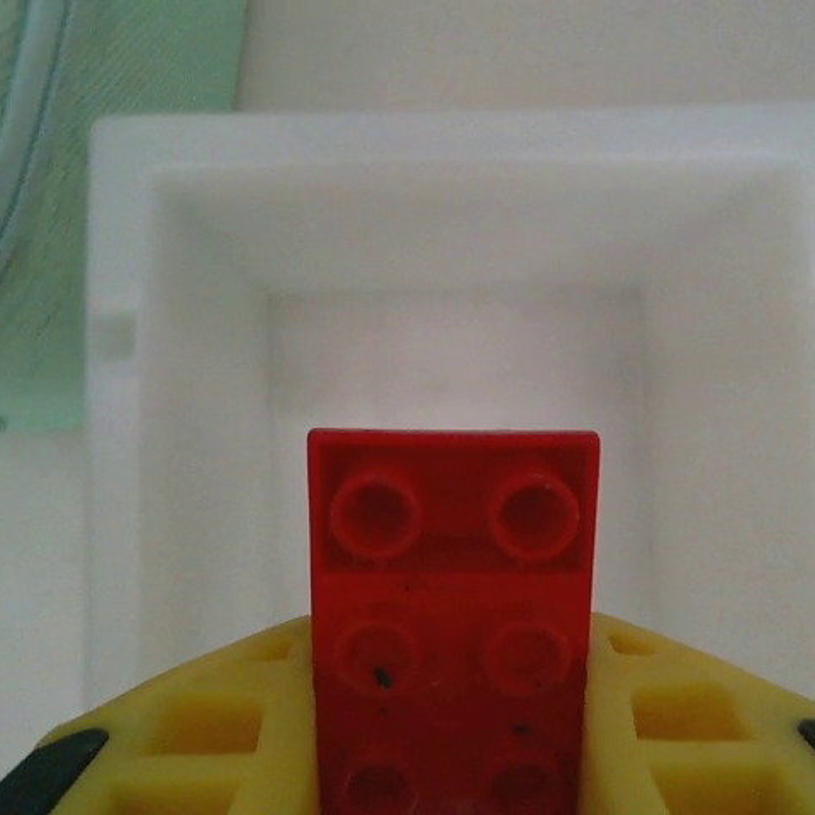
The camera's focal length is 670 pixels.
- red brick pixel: (454, 578)
